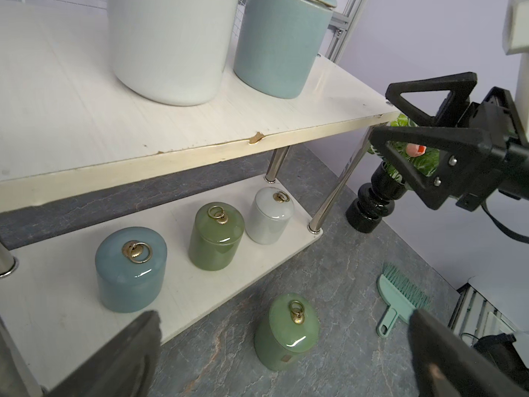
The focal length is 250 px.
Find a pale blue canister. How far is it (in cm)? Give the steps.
Location: (131, 255)
Edges: (131, 227), (131, 311)
Apparent size = 311 - 227 = 84 px
Real size: about 10.0 cm
Depth = focal length * real size / apparent size = 250 * 10.0 / 84 = 29.8 cm
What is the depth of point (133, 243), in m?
0.299
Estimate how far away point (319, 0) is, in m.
0.207
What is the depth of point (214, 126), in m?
0.175
